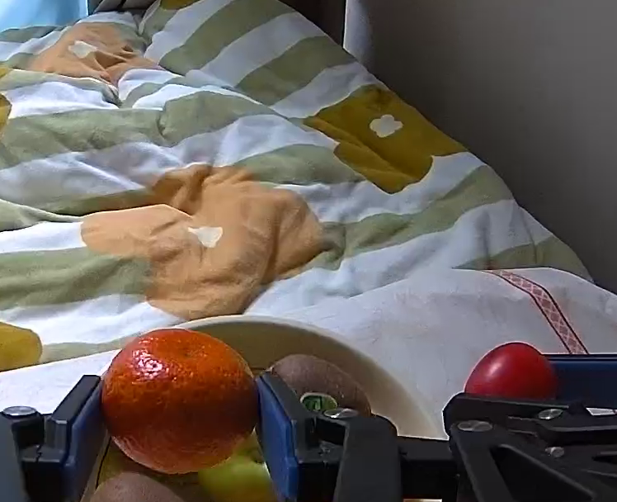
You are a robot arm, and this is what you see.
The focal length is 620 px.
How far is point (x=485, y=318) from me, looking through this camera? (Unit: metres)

Roughly 0.44 m from the viewpoint.

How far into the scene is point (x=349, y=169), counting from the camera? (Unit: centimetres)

Point (x=349, y=169) sits about 85 cm away.

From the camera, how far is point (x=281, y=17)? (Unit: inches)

Somewhere near 42 in.

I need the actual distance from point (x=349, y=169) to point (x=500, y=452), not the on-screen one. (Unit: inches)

Close to 30 in.

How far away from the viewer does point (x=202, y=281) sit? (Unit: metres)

0.66 m or so.

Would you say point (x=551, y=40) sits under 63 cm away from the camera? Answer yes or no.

No

